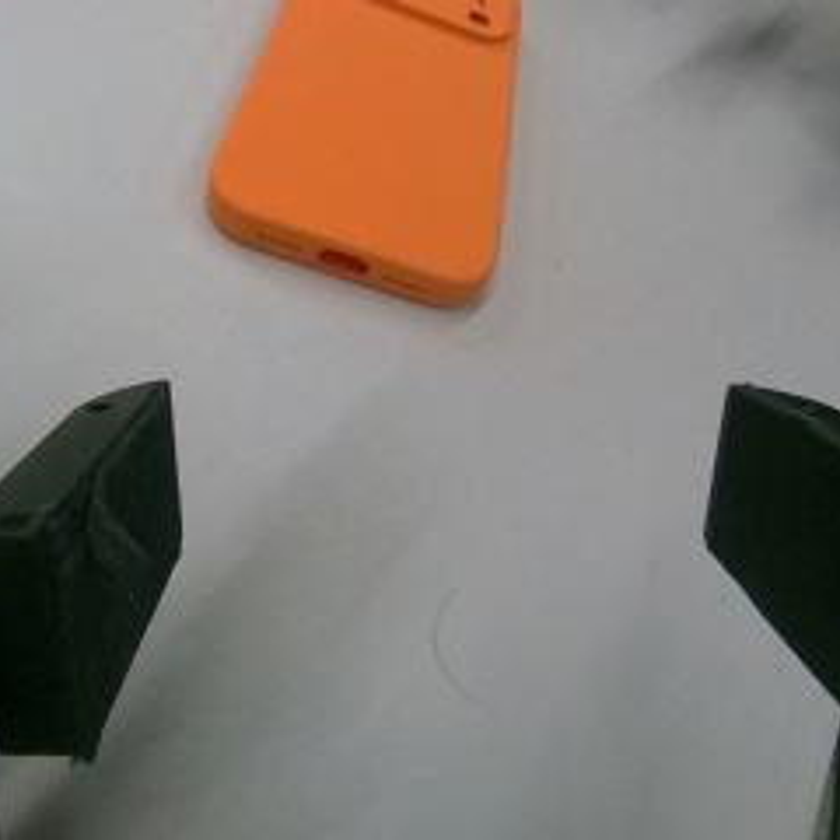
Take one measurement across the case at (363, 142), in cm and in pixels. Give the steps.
Physical size ≈ 7.8 cm
Endpoints: (224, 128), (506, 157)
Apparent size = √((506 - 224)² + (157 - 128)²) = 283 px
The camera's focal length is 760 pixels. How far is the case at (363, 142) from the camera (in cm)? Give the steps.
Distance from the camera = focal length · physical size / apparent size = 760 · 7.8 / 283 = 20.9 cm
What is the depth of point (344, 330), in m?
0.179
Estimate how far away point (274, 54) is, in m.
0.208
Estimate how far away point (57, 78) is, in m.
0.197
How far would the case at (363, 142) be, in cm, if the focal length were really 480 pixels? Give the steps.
Distance from the camera = focal length · physical size / apparent size = 480 · 7.8 / 283 = 13.2 cm
